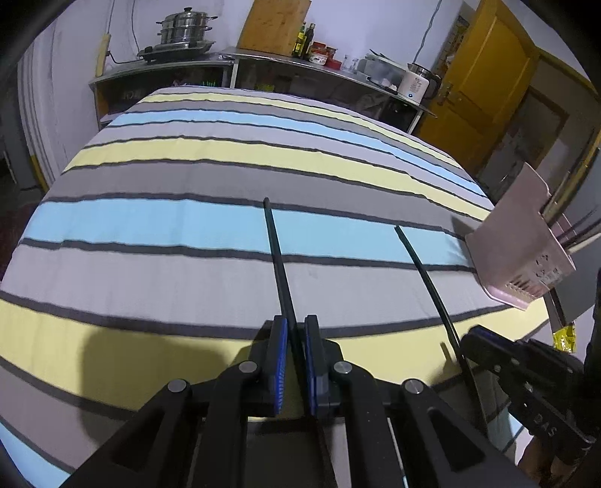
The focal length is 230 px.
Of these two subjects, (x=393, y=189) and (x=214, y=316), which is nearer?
(x=214, y=316)

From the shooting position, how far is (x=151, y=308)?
4.43 inches

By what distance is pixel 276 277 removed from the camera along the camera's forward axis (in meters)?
0.15

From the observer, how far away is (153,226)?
14.1 cm

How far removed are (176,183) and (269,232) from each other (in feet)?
0.31

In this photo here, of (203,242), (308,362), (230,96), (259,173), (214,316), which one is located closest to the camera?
(308,362)

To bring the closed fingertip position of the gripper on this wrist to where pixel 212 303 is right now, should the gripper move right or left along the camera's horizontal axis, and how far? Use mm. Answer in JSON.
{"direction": "left", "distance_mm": 49}

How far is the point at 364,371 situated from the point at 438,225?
9.11 inches

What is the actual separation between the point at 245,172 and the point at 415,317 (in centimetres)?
18.9

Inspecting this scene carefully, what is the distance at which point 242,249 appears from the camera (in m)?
0.15

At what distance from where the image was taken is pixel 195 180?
0.579 ft

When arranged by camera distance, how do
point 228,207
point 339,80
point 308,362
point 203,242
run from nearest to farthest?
point 308,362, point 203,242, point 228,207, point 339,80

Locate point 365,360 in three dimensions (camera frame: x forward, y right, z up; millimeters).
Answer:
(129, 42, -60)

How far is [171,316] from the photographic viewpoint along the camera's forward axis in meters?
0.11

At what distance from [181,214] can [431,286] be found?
210 millimetres

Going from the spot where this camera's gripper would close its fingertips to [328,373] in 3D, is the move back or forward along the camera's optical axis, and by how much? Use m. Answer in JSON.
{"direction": "back", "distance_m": 0.053}

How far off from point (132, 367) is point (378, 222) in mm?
219

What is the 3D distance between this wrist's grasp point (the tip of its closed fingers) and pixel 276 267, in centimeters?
3.9

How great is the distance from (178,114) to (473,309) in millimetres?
430

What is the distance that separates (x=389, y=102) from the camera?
1181mm

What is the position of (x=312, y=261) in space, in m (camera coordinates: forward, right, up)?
(0.160, 0.010, 0.000)

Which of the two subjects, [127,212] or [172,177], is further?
[172,177]

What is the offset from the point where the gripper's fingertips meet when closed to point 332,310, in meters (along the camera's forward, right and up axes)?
(0.012, 0.022, 0.004)

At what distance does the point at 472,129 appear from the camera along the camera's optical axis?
111.5 centimetres

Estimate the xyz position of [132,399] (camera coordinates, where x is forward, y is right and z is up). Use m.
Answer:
(0.081, -0.086, -0.072)

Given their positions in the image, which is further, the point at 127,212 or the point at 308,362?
the point at 127,212

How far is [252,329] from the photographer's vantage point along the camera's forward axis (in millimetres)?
124
